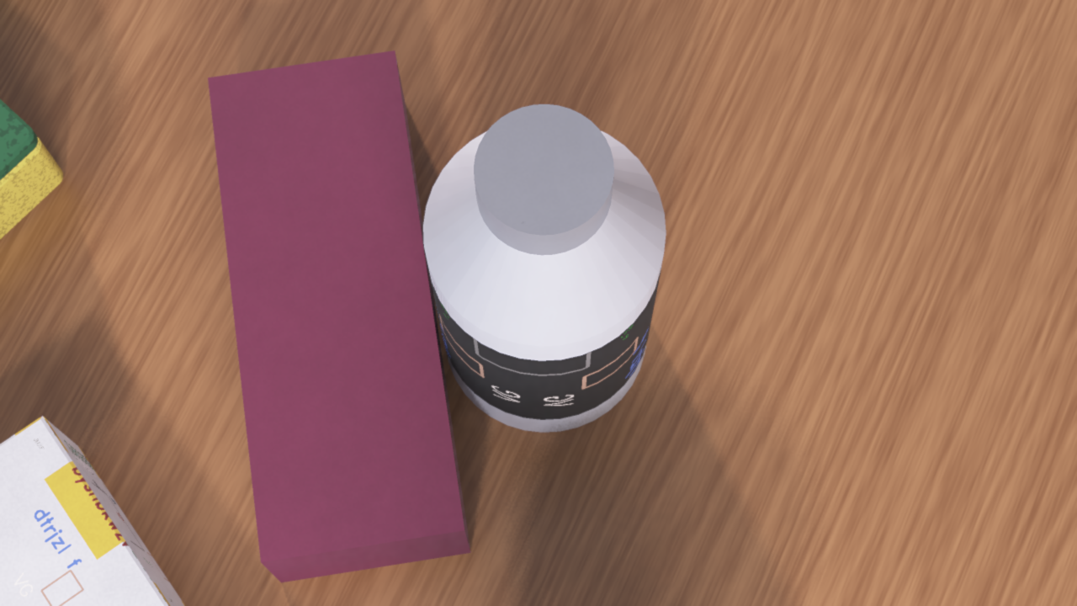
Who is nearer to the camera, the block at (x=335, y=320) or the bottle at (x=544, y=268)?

The bottle.

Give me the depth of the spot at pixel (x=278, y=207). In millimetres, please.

465 mm.

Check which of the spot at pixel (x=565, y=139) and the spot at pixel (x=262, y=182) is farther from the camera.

The spot at pixel (x=262, y=182).

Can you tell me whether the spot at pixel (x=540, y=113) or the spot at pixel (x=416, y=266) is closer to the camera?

The spot at pixel (x=540, y=113).

